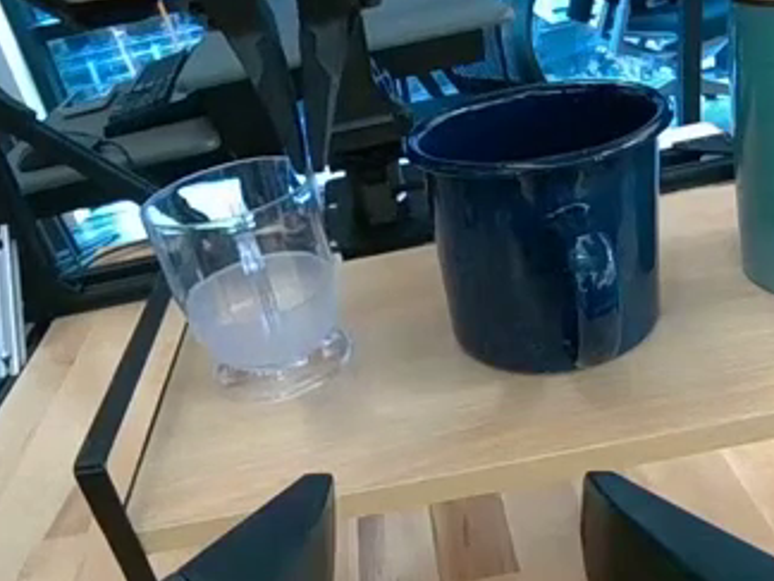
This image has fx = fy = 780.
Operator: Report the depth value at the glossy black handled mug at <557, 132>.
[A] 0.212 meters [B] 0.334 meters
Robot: B
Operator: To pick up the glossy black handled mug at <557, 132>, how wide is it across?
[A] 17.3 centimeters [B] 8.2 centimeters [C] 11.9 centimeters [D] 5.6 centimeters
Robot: B
